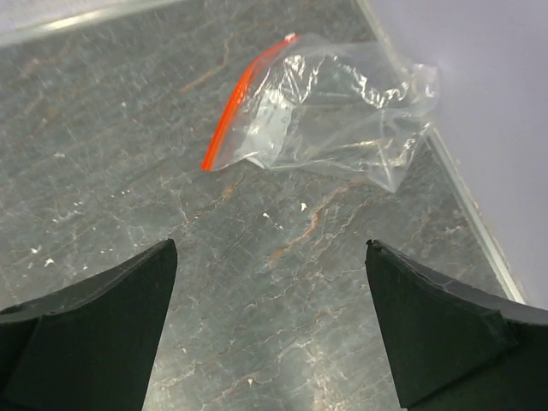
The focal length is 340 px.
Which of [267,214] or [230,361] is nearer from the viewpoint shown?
[230,361]

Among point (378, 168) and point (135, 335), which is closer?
point (135, 335)

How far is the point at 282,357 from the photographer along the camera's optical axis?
1.187 ft

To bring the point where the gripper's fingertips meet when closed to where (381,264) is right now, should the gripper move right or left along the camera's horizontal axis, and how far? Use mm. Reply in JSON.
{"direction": "right", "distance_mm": 44}

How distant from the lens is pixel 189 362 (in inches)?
14.25

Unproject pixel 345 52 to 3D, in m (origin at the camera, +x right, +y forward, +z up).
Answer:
(0.104, 0.482, 0.223)

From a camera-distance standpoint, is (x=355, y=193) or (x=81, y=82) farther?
(x=81, y=82)

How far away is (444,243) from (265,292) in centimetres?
22.1

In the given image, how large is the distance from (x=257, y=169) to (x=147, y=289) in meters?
0.323

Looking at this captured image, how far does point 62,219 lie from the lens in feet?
1.356

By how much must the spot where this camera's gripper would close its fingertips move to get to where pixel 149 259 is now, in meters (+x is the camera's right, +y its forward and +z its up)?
(-0.042, -0.031, -0.002)

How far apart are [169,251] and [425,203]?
0.357 metres

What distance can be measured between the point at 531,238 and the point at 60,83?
631 millimetres

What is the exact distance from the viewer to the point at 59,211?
41.7 centimetres

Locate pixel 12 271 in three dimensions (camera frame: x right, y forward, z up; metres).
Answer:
(-0.312, 0.395, -0.078)

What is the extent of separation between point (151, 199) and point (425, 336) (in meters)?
0.384

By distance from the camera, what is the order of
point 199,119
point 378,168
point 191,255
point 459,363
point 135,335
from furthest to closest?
point 199,119, point 378,168, point 191,255, point 135,335, point 459,363

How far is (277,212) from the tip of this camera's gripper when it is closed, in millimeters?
262

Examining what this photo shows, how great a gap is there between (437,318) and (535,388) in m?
0.028

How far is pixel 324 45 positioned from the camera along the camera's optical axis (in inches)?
19.12

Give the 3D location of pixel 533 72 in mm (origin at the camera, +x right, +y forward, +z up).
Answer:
(236, 301, 122)

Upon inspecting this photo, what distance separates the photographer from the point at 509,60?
321 millimetres

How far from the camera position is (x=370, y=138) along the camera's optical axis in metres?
0.439

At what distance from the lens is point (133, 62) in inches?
19.05

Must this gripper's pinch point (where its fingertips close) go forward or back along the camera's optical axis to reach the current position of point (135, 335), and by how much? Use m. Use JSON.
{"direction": "back", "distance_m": 0.043}

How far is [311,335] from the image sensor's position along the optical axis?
0.368m

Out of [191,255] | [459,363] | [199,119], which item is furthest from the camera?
[199,119]
